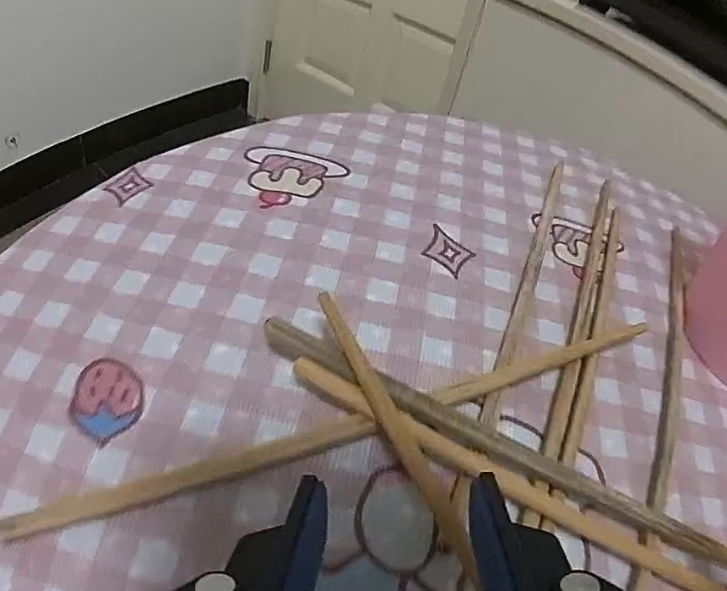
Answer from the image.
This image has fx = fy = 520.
Which is closer: the spot at (493, 177), the spot at (256, 63)? Format: JSON
Answer:
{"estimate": "spot at (493, 177)"}
At what distance from the camera does the spot at (44, 199) appear in centimeters? Format: JSON
Answer:
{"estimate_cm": 126.1}
Is the spot at (49, 136) or is the spot at (1, 359) the farther one from the camera? Format: JSON
Answer:
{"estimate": "spot at (49, 136)"}
